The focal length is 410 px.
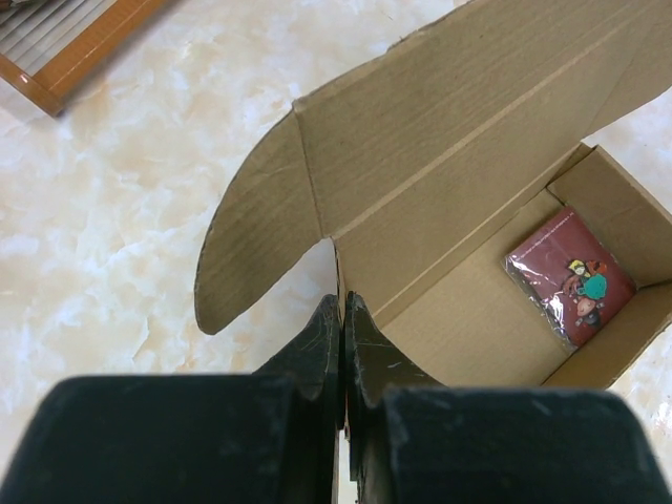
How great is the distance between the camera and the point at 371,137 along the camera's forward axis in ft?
0.303

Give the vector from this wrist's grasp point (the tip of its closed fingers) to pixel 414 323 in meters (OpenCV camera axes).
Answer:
(0.043, 0.024, 0.100)

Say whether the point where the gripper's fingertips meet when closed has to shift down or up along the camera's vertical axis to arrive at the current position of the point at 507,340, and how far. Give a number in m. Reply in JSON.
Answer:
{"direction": "down", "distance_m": 0.035}

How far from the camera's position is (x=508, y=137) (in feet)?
0.481

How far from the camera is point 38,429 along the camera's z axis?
0.106ft

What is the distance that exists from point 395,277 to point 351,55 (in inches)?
7.75

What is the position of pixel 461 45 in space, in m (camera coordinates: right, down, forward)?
(0.027, -0.046, 0.090)

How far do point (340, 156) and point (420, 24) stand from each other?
26.9 centimetres

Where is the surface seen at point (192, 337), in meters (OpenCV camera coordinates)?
(-0.092, 0.052, 0.252)

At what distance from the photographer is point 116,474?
0.030m

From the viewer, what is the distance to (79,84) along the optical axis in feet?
0.948

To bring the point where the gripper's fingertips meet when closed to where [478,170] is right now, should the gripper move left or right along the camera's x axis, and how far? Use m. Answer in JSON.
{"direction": "right", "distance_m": 0.050}

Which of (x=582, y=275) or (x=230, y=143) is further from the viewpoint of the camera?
(x=230, y=143)

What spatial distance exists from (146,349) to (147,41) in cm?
22.1

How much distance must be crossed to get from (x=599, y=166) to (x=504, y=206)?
0.065m

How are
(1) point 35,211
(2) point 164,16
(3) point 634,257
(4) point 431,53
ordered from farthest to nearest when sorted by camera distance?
(2) point 164,16, (1) point 35,211, (3) point 634,257, (4) point 431,53

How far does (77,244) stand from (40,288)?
35mm

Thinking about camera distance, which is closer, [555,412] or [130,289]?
[555,412]

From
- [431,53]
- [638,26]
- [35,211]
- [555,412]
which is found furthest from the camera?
[35,211]

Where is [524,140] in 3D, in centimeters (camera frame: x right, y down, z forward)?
(7.2, -4.4, 16.1)

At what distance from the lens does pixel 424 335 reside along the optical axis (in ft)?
0.812

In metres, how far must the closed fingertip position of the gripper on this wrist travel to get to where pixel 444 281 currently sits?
0.124

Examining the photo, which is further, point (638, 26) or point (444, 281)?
point (444, 281)

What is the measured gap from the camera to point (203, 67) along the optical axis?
11.57 inches

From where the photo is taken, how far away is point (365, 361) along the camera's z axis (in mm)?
86

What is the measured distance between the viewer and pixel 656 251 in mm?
233

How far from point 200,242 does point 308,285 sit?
0.076 metres
